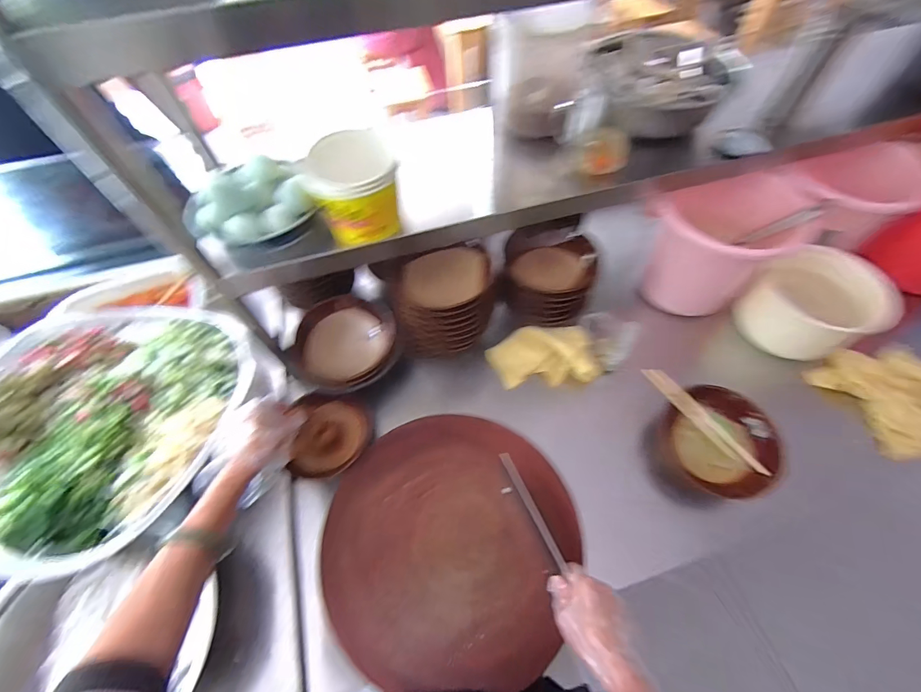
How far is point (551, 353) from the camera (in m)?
0.74
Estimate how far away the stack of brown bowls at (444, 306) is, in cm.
73.0
